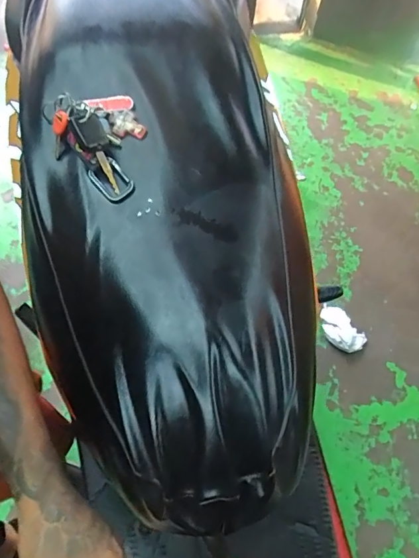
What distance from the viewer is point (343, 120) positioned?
1822 millimetres

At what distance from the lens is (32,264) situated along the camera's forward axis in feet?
1.564

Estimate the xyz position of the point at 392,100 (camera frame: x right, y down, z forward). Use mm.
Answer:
(853, -831, 1946)

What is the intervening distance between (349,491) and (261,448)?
973 millimetres

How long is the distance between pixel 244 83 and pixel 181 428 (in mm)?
402

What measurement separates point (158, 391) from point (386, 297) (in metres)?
1.206

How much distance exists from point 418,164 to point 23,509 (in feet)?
5.828

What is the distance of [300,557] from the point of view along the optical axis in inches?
27.46

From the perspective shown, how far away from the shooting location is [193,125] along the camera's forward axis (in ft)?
1.584

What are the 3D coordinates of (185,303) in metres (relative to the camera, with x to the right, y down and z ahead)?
(-0.023, 0.023, 0.393)

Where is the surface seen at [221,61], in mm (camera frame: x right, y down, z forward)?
(14, -272, 521)

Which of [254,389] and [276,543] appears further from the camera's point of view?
[276,543]

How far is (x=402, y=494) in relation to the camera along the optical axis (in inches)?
45.68

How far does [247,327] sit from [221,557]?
523 millimetres

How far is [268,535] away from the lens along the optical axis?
0.717 m

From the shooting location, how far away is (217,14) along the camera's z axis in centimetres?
54.1

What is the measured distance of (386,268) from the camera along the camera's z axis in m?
1.456

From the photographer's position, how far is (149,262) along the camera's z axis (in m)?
0.423

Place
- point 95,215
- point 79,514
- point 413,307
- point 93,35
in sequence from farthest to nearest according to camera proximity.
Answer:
1. point 413,307
2. point 93,35
3. point 95,215
4. point 79,514

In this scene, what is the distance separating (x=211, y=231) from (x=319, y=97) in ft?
5.964

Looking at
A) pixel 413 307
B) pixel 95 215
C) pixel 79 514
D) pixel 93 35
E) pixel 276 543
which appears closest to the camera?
pixel 79 514

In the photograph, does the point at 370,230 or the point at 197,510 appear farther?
the point at 370,230

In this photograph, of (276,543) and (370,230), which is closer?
(276,543)
